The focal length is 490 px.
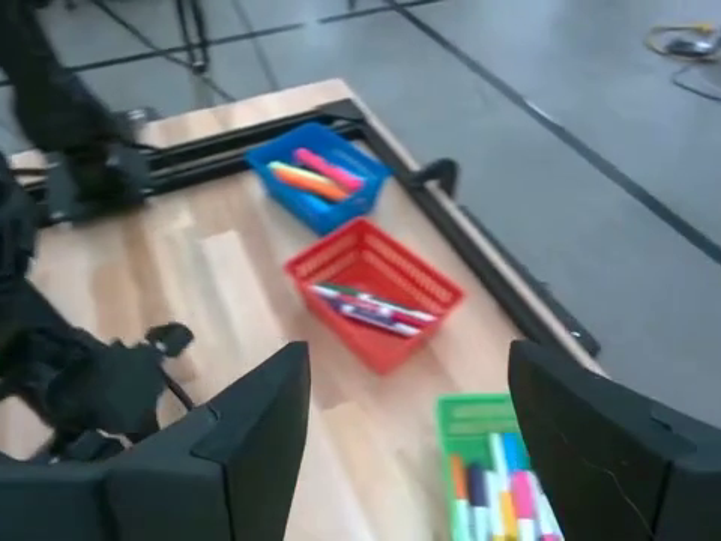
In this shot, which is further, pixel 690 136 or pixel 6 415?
pixel 690 136

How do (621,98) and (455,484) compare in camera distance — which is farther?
(621,98)

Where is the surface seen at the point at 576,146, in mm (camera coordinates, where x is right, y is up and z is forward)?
(970, 558, 2186)

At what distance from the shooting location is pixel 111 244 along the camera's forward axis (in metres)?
0.588

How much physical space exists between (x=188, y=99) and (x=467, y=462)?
7.720ft

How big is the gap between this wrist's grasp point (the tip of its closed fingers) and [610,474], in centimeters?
4.8

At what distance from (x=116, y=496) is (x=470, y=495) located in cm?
41.1

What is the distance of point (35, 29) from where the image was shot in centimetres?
45.9

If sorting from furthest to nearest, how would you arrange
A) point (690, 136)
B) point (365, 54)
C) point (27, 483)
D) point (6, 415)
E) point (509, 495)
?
point (365, 54)
point (690, 136)
point (6, 415)
point (509, 495)
point (27, 483)

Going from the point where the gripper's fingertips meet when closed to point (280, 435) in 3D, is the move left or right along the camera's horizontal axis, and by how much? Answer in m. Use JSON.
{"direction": "left", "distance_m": 0.024}

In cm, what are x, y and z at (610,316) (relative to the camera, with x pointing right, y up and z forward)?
(81.9, -15.0, 158.8)

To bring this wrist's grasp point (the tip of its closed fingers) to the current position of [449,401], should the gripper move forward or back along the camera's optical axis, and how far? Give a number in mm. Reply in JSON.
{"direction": "forward", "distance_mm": 293}

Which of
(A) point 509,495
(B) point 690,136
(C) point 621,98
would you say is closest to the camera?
(A) point 509,495

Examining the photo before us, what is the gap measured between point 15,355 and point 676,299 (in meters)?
1.858

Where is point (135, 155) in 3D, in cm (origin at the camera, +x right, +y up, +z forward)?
(-29.8, 15.2, 64.4)

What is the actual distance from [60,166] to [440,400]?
1.888 ft

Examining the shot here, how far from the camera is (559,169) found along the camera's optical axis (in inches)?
81.79

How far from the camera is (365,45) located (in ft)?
9.100

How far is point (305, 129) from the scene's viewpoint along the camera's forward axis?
65.3 centimetres

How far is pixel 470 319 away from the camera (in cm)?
52.4

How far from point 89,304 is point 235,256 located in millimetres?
164

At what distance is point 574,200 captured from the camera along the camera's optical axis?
1951 mm

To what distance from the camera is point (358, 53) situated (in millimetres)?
2707

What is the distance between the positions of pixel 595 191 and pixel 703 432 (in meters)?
2.158

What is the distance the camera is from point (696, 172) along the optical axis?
2.090 meters

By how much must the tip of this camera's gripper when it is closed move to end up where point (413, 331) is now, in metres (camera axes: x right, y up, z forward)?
(0.044, -0.043, 0.390)

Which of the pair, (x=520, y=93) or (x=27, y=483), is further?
(x=520, y=93)
